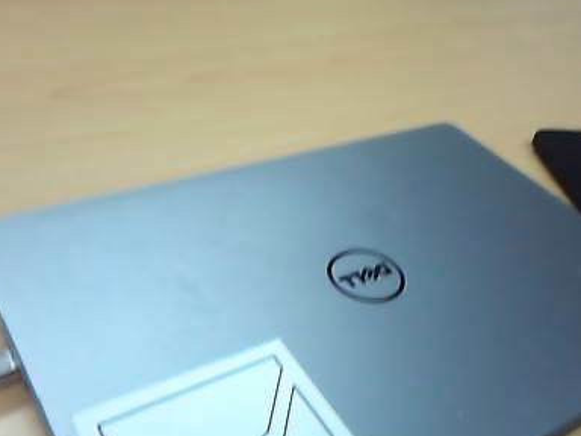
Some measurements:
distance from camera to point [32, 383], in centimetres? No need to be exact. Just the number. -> 27
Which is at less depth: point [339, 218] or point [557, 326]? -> point [557, 326]
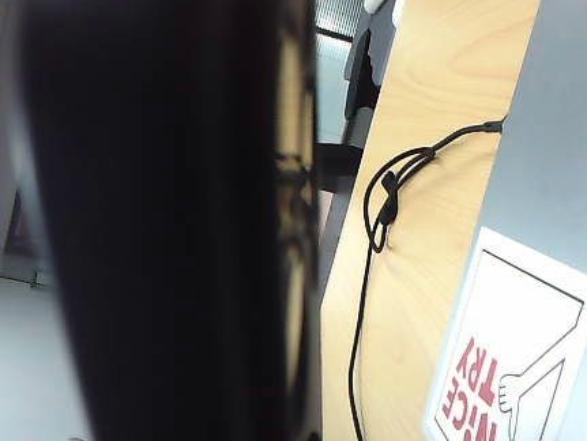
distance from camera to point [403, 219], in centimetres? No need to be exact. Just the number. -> 44
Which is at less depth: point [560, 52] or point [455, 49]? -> point [560, 52]
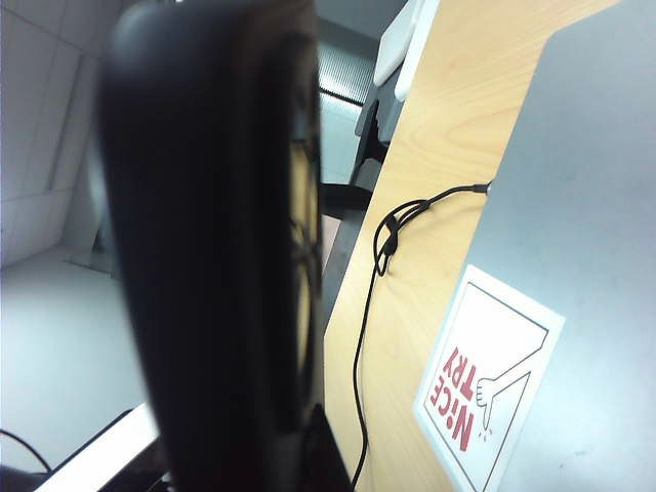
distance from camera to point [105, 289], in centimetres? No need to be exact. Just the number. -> 424
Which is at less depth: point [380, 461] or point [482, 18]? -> point [380, 461]
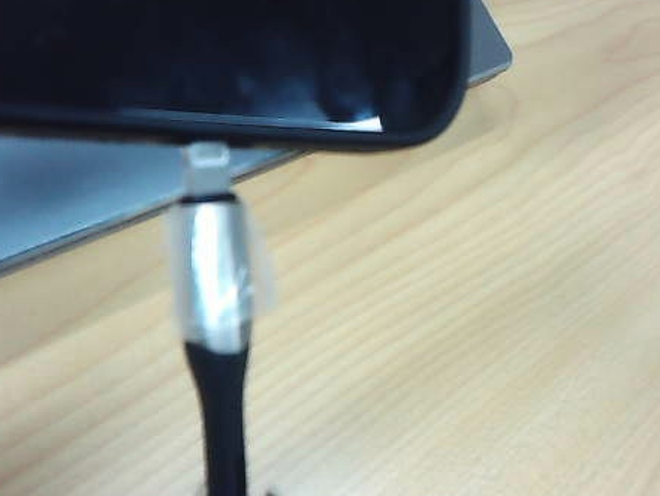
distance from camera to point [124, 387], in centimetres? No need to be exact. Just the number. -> 16
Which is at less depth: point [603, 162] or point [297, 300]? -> point [297, 300]
